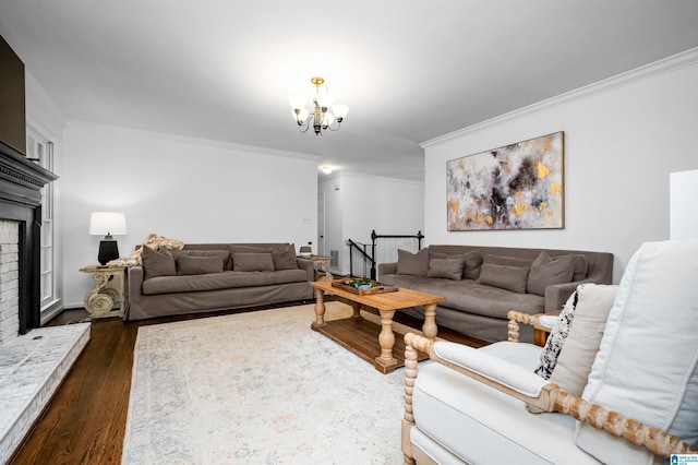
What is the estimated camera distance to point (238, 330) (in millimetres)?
3410

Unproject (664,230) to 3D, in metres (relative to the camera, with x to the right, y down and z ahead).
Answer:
(2.82, -0.01, 2.86)

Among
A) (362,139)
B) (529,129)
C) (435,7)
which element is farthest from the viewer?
(362,139)

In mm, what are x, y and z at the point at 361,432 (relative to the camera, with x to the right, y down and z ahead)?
(66, 1050, 1683)

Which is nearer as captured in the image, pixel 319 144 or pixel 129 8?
pixel 129 8

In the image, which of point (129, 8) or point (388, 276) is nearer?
point (129, 8)

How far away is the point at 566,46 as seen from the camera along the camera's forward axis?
2600 mm

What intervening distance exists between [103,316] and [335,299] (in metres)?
2.95

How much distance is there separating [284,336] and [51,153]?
378 cm

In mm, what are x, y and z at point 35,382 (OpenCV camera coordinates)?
(-1834, 877, 1877)

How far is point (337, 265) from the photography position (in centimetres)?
803

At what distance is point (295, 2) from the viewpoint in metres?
2.10

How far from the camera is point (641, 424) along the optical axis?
74 centimetres

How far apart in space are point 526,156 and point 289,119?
9.92ft

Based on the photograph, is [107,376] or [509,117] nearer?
[107,376]

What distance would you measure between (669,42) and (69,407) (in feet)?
16.3

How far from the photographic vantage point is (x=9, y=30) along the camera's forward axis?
239 centimetres

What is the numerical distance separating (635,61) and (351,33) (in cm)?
254

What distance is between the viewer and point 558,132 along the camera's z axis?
3.59 m

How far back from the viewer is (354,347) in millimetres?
2732

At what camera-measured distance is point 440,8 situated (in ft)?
7.06

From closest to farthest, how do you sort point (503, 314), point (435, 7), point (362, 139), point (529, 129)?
1. point (435, 7)
2. point (503, 314)
3. point (529, 129)
4. point (362, 139)

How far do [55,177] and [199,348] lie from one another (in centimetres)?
213
